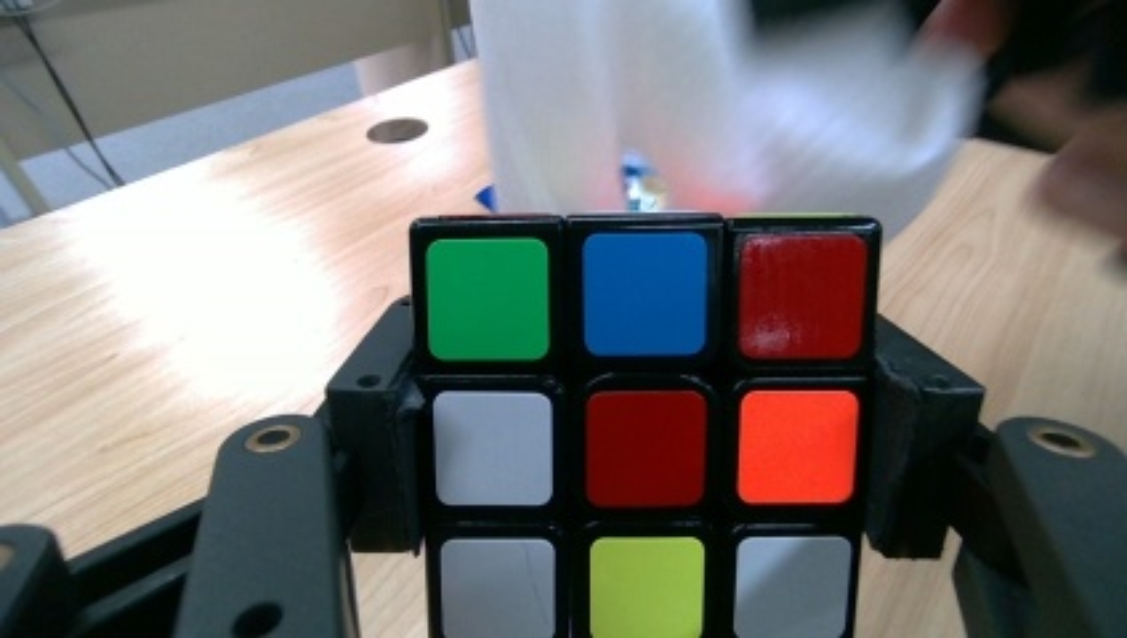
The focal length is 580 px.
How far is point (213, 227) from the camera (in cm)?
36.1
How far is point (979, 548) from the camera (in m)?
0.069
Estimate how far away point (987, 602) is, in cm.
6.5
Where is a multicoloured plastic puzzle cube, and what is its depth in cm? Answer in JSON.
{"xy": [644, 344], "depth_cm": 7.9}
